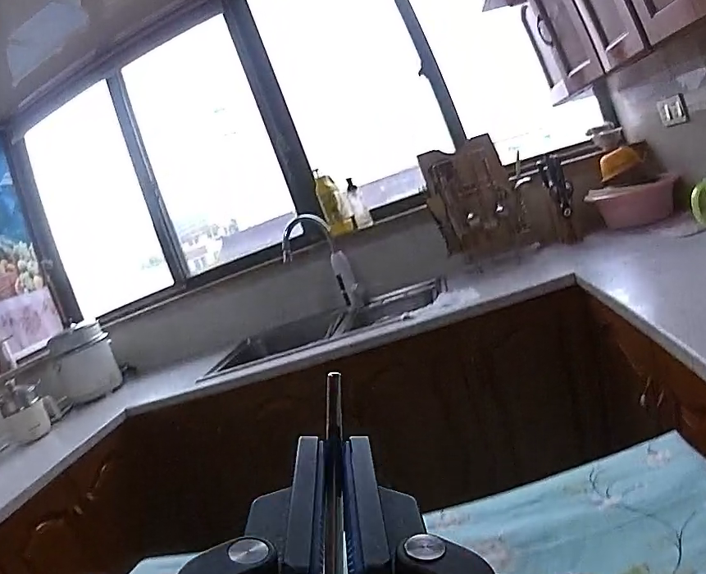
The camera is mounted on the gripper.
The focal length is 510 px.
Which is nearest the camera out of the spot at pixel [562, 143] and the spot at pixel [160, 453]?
I'd say the spot at pixel [160, 453].
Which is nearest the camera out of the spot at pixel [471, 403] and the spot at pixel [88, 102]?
I'd say the spot at pixel [471, 403].
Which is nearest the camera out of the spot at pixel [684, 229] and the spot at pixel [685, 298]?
I'd say the spot at pixel [685, 298].
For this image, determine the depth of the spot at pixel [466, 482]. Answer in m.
The camera is 1.23 m from the spot at pixel [466, 482].
